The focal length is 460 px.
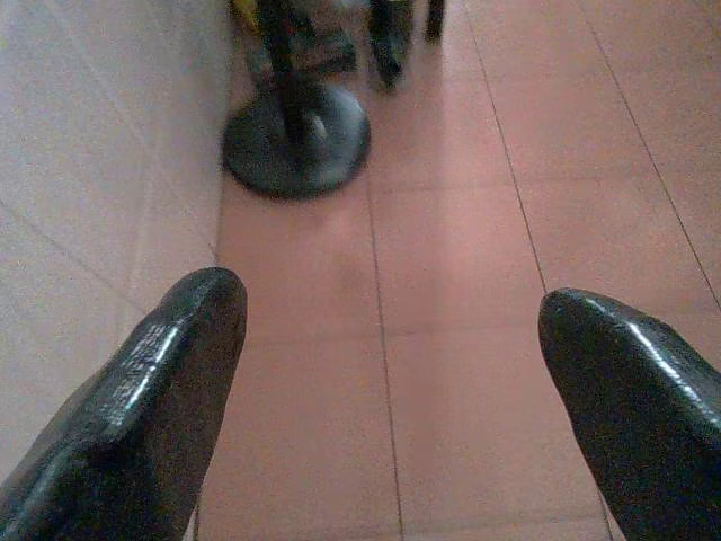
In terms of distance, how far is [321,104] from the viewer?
879 mm

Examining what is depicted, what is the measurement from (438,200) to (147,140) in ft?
1.60

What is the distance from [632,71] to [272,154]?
0.76 m

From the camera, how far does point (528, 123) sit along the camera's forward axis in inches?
35.12

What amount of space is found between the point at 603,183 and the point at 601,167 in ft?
0.11

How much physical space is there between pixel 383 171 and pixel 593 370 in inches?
31.35

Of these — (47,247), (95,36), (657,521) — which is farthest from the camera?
(95,36)

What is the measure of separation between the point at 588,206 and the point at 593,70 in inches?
13.21

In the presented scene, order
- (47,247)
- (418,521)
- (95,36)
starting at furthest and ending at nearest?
(418,521)
(95,36)
(47,247)

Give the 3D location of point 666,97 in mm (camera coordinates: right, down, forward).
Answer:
(611, -343, 916)

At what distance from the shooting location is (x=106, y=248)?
44.5 centimetres

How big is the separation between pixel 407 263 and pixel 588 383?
0.71 m

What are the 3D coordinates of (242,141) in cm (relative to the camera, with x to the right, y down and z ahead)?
(-22.4, -23.5, 85.1)

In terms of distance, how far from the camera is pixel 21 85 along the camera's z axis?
0.34 metres

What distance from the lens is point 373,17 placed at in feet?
2.75

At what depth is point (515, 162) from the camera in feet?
2.81

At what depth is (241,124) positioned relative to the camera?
865mm

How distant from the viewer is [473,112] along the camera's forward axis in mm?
904

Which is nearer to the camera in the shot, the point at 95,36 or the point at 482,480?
the point at 95,36

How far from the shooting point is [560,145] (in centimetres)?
87.0

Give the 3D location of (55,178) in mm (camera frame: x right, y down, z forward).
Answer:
(-253, -73, 375)

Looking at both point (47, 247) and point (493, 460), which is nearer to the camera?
point (47, 247)

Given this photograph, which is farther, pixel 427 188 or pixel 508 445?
pixel 427 188
